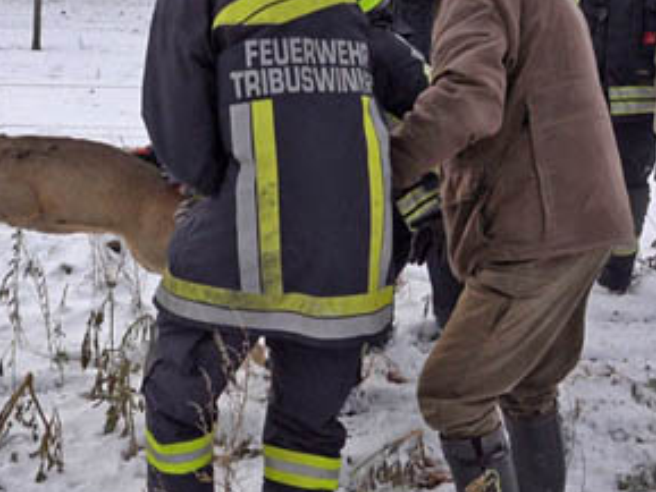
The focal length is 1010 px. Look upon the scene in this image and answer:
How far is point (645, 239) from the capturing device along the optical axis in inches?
313

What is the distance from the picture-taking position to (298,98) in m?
3.12

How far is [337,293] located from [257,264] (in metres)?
0.27

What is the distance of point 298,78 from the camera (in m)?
3.12

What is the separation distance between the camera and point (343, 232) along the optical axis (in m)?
3.17

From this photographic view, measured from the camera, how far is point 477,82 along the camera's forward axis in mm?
3113

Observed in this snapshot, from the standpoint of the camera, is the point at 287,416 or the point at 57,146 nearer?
the point at 287,416

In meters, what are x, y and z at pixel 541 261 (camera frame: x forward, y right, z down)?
(3.37, 0.68, 0.05)

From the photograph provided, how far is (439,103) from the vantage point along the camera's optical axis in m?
3.12

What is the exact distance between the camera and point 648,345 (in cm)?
601

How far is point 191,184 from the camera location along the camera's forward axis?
3.25 m

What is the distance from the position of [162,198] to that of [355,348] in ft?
5.80

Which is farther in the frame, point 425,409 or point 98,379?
point 98,379

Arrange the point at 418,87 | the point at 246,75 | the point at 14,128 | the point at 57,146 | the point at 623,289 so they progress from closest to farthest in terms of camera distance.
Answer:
the point at 246,75
the point at 418,87
the point at 57,146
the point at 623,289
the point at 14,128

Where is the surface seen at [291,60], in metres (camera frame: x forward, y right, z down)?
(3.12, -0.11, -0.57)

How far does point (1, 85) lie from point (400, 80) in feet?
37.6

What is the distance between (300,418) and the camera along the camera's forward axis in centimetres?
340

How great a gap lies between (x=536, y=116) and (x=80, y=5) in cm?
2407

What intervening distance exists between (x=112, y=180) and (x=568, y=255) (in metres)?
2.35

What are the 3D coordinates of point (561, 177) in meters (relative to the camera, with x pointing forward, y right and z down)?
(3.33, 0.73, -0.22)

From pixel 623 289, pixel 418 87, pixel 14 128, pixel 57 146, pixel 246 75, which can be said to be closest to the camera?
pixel 246 75

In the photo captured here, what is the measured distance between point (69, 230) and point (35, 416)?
0.94m

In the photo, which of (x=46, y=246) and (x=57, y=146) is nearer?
(x=57, y=146)
